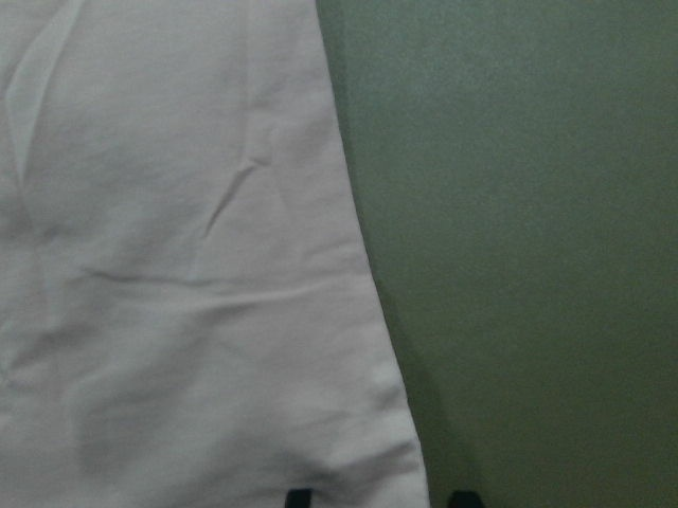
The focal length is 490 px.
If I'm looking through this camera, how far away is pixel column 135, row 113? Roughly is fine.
17 centimeters
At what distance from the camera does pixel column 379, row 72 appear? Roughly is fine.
16 centimeters
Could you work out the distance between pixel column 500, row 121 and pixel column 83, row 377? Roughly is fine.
16 centimeters
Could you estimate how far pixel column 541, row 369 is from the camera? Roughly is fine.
15 centimeters
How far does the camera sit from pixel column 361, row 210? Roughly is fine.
16 centimeters
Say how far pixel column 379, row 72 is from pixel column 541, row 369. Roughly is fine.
11 centimeters
